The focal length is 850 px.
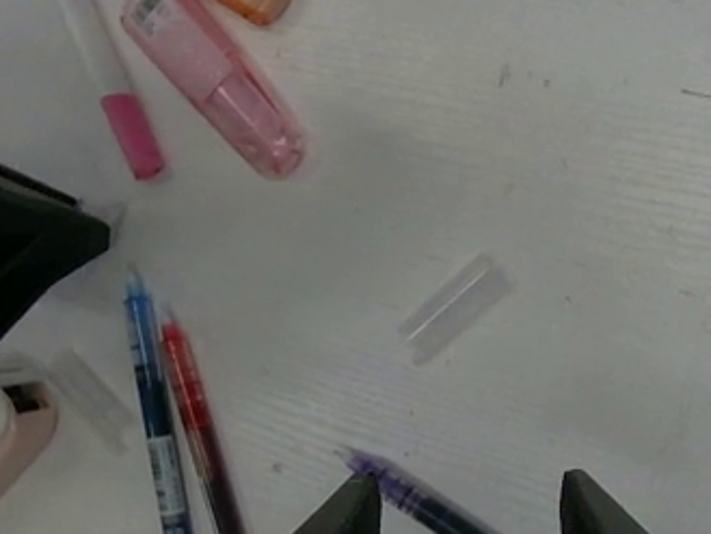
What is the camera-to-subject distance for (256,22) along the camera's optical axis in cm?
31.6

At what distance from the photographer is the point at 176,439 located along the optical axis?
1.081 feet

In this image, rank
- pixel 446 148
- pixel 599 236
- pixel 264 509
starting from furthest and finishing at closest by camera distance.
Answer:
pixel 264 509, pixel 446 148, pixel 599 236

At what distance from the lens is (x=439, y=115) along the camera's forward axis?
29.6 cm

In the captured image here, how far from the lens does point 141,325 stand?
331mm

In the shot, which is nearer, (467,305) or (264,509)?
(467,305)

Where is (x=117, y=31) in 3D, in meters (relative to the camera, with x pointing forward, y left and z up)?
(0.343, 0.087, 0.086)

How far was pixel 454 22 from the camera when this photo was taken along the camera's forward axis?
295 millimetres

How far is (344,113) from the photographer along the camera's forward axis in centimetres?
30.9

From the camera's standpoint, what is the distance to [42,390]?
1.145 ft

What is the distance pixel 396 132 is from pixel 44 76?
14.5 cm

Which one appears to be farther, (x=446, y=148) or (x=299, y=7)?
(x=299, y=7)

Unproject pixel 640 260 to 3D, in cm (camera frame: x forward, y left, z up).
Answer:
(26.9, -9.3, 0.2)

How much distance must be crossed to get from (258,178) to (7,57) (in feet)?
0.385

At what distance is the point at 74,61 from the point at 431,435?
0.645 ft

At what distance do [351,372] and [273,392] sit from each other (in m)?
0.031

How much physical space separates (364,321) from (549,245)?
7.1cm

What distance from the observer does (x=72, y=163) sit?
1.146 ft

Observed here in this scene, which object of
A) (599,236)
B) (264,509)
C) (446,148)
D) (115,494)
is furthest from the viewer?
(115,494)

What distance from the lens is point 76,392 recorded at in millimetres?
347

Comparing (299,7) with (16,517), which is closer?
(299,7)

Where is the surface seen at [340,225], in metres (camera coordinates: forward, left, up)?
(0.308, 0.005, 0.014)

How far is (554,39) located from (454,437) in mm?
137
